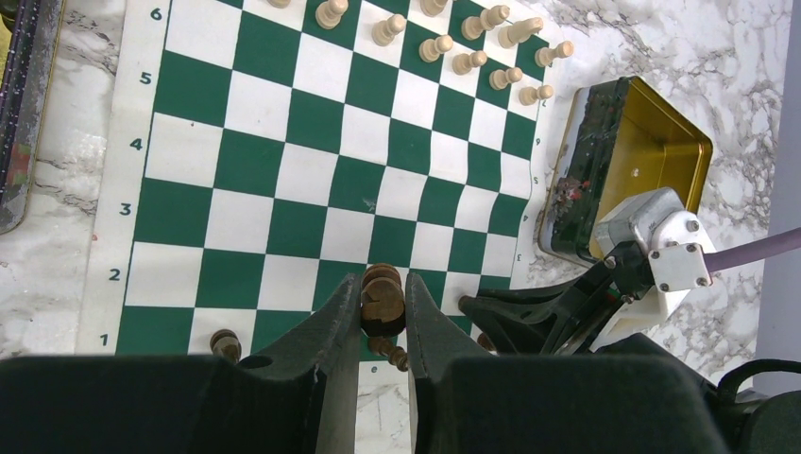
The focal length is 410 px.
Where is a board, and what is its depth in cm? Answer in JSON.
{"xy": [315, 158], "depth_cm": 27.6}
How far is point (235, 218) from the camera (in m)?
0.255
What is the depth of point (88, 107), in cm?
21.4
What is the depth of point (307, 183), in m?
0.275
